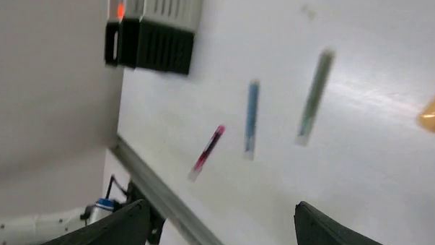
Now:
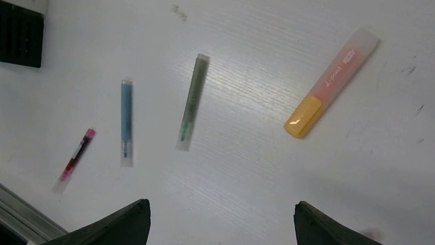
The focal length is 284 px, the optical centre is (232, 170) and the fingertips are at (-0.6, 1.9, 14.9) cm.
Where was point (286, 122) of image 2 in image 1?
[419, 115]
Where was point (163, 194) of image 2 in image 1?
[278, 187]
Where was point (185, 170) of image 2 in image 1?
[302, 166]
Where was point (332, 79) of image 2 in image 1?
out of view
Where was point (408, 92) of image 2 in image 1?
out of view
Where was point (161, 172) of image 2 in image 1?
[278, 166]
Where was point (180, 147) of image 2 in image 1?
[298, 141]
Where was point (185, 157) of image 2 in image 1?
[304, 152]
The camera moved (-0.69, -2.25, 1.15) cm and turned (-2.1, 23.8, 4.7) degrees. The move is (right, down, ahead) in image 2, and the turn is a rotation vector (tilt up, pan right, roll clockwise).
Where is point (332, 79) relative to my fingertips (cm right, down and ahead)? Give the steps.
In image 1: out of view, so can't triangulate
Depth by eye ≈ 27.6 cm
Right of the camera ≈ 9.9 cm
Down from the camera ≈ -8.9 cm
Offset = (right, down, depth) − fingertips = (9.9, -8.9, 27.6) − (-0.6, 1.9, 14.9) = (10.5, -10.8, 12.7) cm
Would the fingertips close on that exact spot? no
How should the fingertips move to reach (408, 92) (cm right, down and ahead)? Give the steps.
In image 1: out of view, so can't triangulate
Depth by eye ≈ 26.2 cm
Right of the camera ≈ 16.5 cm
Down from the camera ≈ -7.3 cm
Offset = (right, down, depth) − fingertips = (16.5, -7.3, 26.2) − (-0.6, 1.9, 14.9) = (17.1, -9.2, 11.3) cm
Would the fingertips close on that exact spot? no
